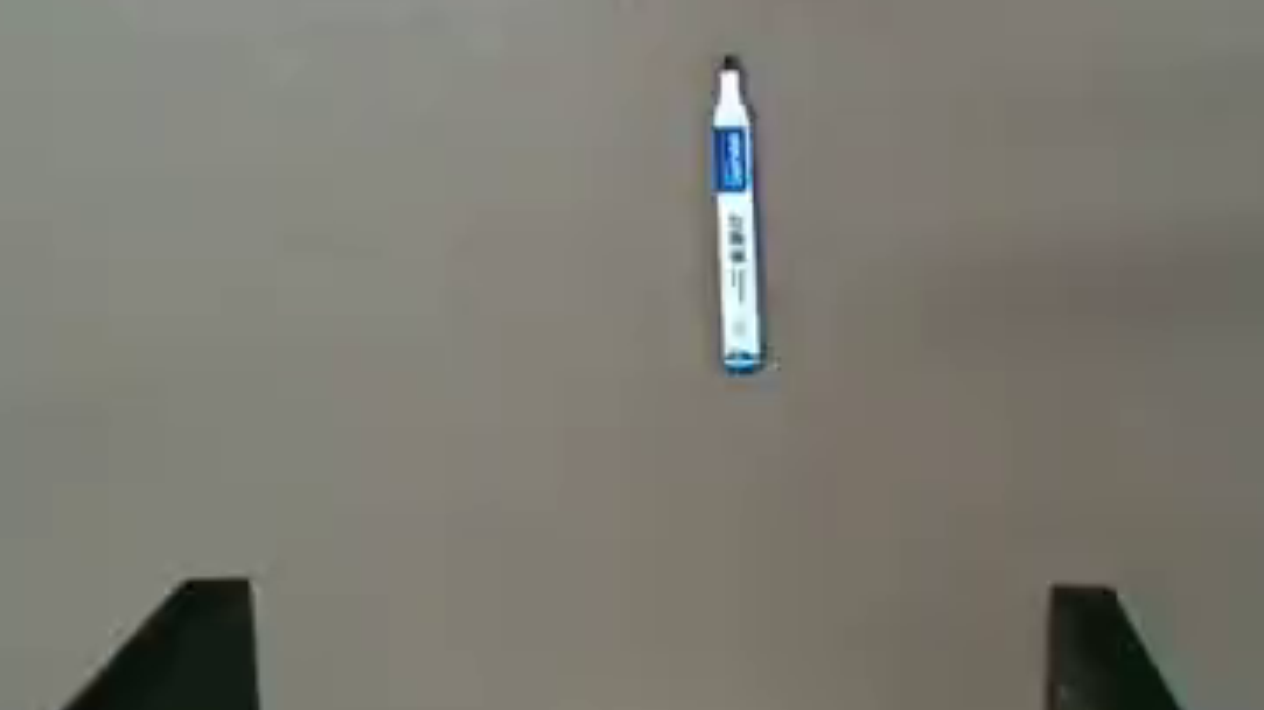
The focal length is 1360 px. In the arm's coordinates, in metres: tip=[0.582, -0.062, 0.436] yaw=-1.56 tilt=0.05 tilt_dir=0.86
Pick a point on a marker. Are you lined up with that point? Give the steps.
Marker: pixel (730, 127)
Where the gripper would land: (765, 187)
Offset right in the picture ≈ -0.015 m
Offset up in the picture ≈ 0.026 m
Picture right, in the arm's axes = (cos(yaw), sin(yaw)) = (cos(-1.56), sin(-1.56)) = (0.011, -1.000)
Picture up, in the arm's axes = (-sin(yaw), cos(yaw)) = (1.000, 0.011)
Move = offset right · picture right + offset up · picture up = -0.015 · (0.011, -1.000) + 0.026 · (1.000, 0.011) = (0.026, 0.015) m
New position = tip + move = (0.582, -0.062) + (0.026, 0.015) = (0.608, -0.047) m
Length of the move = √(0.026² + 0.015²) = 0.030 m
Lined up (within 0.02 m)? 0.030 ≥ 0.02, so no
